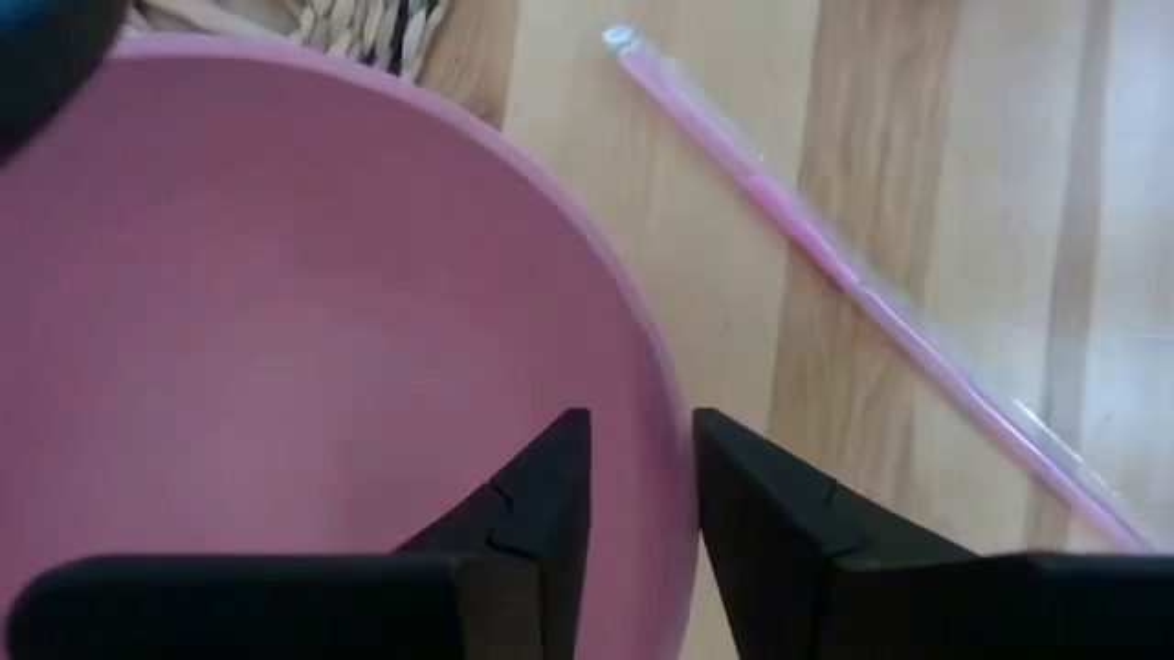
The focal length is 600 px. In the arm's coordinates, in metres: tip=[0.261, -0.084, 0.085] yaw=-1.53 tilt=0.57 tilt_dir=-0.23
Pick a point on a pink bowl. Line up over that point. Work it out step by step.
Pink bowl: at (320, 303)
Spot straight below the gripper: (635, 440)
Error right in the picture ≈ -0.069 m
Error up in the picture ≈ 0.032 m
Picture right, in the arm's axes = (cos(yaw), sin(yaw)) = (cos(-1.53), sin(-1.53)) = (0.041, -0.999)
Picture up, in the arm's axes = (-sin(yaw), cos(yaw)) = (0.999, 0.041)
Move = error right × picture right + error up × picture up = -0.069 × (0.041, -0.999) + 0.032 × (0.999, 0.041) = (0.029, 0.070) m
Goal = tip + move = (0.261, -0.084) + (0.029, 0.070) = (0.290, -0.014) m
Length of the move = √(0.029² + 0.070²) = 0.076 m
Lined up to begin with (within 0.02 m)? 0.076 ≥ 0.02, so no
